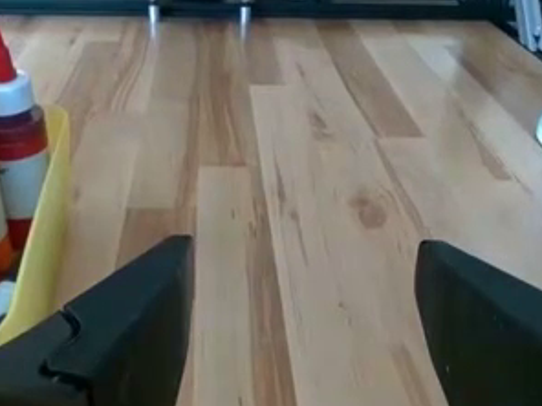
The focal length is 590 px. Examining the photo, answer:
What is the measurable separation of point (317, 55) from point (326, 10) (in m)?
0.142

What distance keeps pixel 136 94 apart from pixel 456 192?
282 mm

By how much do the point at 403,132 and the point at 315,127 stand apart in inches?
2.75

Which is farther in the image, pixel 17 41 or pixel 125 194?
pixel 17 41

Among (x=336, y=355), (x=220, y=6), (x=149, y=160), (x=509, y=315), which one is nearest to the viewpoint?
(x=509, y=315)

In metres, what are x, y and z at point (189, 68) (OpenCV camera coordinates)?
(-0.079, -0.131, 0.567)

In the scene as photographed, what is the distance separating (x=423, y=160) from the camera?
0.439m

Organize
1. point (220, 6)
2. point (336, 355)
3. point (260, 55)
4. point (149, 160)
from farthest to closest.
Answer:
point (220, 6) → point (260, 55) → point (149, 160) → point (336, 355)

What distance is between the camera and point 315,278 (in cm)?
32.7

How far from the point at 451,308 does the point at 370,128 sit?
39.4 cm

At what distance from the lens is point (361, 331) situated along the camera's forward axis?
0.296 metres

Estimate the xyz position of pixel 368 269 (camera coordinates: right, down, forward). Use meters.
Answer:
(0.054, 0.037, 0.334)

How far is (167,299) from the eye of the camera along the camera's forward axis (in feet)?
0.274

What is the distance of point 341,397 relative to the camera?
0.265 m

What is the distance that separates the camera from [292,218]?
37.2 centimetres

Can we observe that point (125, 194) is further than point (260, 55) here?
No

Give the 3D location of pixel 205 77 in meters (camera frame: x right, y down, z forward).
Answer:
(-0.061, -0.118, 0.551)

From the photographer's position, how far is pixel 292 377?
27.2cm

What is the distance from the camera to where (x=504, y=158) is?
443 mm

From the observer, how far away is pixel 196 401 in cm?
26.0

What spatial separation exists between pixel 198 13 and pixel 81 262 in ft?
1.482

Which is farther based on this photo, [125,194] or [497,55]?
[497,55]

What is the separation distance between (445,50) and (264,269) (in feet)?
1.366
